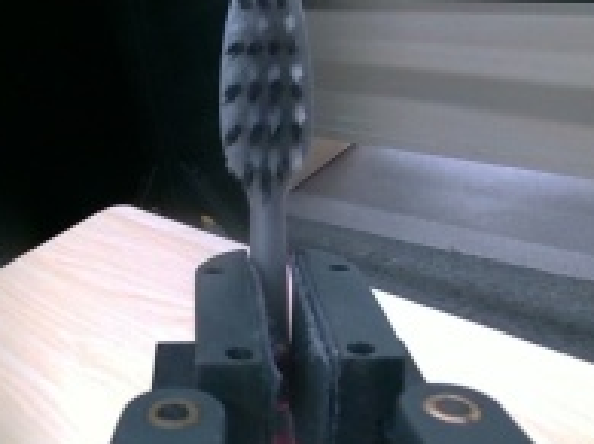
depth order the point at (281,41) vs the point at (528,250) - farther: point at (528,250)
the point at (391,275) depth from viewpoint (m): 1.8
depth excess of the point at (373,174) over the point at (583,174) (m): 0.7
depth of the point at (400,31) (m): 1.6
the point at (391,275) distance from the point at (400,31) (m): 0.6
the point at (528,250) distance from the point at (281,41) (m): 1.7
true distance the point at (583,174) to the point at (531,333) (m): 0.4
